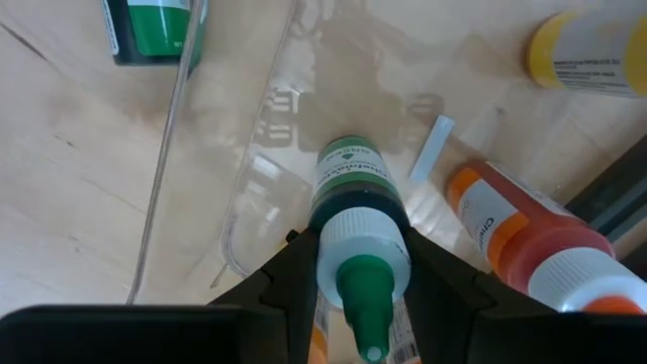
Is the spot at 72,90 less than 10 inches out from the lens?

Yes

how far between the spot at 270,176 and the spot at 557,255
Tell me briefly.

~5.4 inches

Under 4 inches from the camera, the spot at 475,30?

No

From the camera, how far is the spot at 179,169? Answer in a sentence.

The depth is 7.4 inches.

